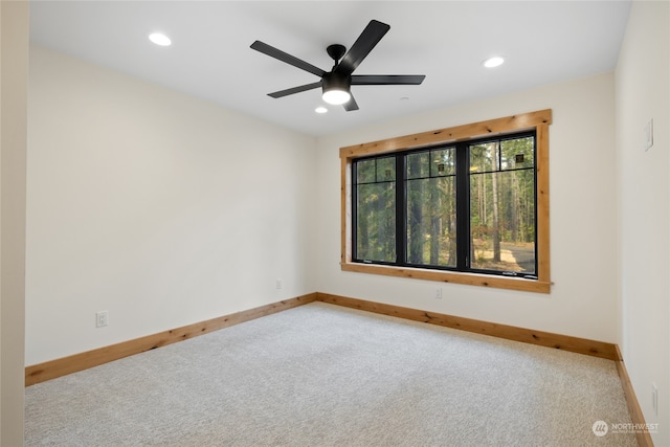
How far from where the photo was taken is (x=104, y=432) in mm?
1930

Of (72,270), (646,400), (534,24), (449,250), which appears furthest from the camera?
(449,250)

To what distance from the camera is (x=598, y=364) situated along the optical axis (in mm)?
2834

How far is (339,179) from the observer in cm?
499

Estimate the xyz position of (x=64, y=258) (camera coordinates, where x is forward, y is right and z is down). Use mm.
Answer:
(2707, -2207, 282)

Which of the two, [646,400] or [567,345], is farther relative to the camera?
[567,345]

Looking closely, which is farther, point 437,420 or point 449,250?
point 449,250

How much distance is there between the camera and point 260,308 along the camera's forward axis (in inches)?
170

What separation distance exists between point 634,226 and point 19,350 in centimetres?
310

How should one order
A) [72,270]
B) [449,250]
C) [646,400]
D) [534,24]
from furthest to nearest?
1. [449,250]
2. [72,270]
3. [534,24]
4. [646,400]

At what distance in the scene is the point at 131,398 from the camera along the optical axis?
7.59 ft

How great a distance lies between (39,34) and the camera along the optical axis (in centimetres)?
242

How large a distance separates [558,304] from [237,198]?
3659 millimetres

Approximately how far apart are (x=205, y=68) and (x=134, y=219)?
154 centimetres

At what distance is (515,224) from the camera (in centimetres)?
366

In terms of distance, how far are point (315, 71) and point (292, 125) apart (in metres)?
2.30

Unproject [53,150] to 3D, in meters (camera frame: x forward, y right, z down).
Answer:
(2.65, -2.24, -0.58)

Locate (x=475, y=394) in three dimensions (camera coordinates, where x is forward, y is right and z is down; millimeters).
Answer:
(2355, 999, 1211)

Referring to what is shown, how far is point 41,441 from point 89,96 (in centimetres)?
256

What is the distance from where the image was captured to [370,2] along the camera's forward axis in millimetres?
2070

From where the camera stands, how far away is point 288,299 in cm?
473

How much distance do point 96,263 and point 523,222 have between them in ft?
13.8

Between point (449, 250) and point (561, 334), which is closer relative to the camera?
point (561, 334)
